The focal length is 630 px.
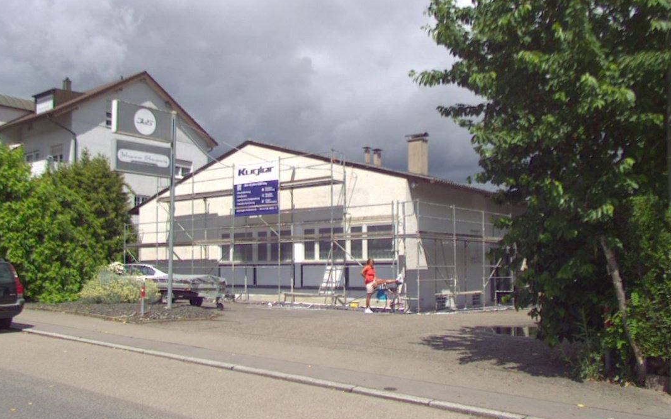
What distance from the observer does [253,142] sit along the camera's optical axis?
26.1 metres

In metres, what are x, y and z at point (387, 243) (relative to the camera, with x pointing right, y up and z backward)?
(1.77, -1.15, -22.06)

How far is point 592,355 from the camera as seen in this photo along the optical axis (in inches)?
365

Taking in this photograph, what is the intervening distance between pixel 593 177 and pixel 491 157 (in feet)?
4.36

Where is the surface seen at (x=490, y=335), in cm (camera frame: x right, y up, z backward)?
(309, -246, -1269)

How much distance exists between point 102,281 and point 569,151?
42.0 ft

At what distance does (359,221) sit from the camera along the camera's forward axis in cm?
2170

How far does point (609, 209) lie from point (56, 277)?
15083 millimetres

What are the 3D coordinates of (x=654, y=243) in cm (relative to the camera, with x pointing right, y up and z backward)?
(350, -37, -716)

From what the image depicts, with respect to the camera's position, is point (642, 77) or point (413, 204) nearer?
point (642, 77)

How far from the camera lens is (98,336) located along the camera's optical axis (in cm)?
1178

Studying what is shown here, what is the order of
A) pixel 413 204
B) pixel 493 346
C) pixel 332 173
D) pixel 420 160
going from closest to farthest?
pixel 493 346 → pixel 413 204 → pixel 332 173 → pixel 420 160

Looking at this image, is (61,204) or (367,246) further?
(367,246)

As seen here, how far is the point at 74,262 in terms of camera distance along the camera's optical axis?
18.4 meters

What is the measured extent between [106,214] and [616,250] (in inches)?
1059

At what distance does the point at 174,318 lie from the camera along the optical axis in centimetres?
1469

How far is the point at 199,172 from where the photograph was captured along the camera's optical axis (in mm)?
28089

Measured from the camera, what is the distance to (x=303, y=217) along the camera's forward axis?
24.2 meters

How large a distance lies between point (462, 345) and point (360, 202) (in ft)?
41.1

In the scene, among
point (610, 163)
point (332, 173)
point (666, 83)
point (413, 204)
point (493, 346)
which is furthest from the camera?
point (332, 173)

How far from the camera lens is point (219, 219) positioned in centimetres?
2555

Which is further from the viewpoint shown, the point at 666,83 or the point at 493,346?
the point at 493,346

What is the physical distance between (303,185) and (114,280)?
30.6 ft
